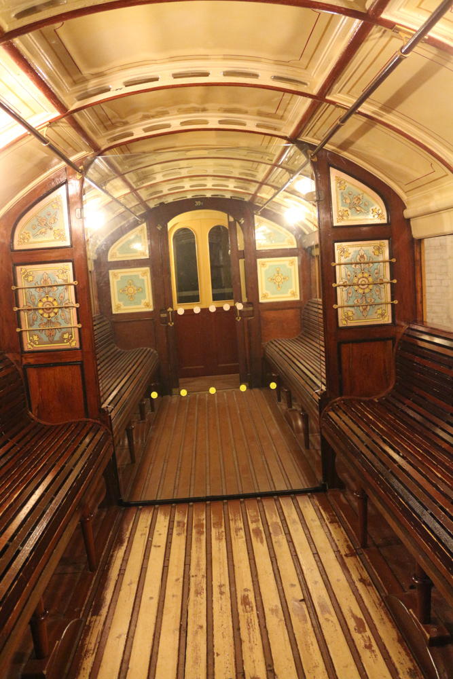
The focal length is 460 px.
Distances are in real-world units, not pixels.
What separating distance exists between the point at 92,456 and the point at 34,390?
3.23 ft

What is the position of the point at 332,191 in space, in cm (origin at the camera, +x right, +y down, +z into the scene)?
(90, -126, 394)

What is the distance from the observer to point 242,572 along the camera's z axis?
3.09 meters

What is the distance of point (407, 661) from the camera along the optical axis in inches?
90.4

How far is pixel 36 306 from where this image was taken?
3.89 meters

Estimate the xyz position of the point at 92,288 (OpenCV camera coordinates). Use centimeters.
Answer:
(-128, -49, 443)

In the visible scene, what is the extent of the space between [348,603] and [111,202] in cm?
447

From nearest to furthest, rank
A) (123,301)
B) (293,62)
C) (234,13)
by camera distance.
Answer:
1. (234,13)
2. (293,62)
3. (123,301)

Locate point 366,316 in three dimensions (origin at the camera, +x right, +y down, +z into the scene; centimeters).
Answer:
(124, -20, 409)

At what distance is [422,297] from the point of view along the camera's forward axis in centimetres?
411

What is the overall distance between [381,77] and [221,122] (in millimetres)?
1894

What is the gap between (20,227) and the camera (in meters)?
3.82

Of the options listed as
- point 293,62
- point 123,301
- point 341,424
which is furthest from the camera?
point 123,301

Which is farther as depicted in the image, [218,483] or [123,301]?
[123,301]

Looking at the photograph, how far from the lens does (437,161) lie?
11.1ft

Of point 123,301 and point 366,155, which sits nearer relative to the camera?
point 366,155

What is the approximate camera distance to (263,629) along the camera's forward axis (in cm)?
258

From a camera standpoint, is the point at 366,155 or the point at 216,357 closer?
the point at 366,155

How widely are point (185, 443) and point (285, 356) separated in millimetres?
1754

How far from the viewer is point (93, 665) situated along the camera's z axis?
2.40 m

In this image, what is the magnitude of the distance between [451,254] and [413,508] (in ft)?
7.36

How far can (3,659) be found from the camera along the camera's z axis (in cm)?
177

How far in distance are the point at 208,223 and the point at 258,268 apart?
3.38 feet
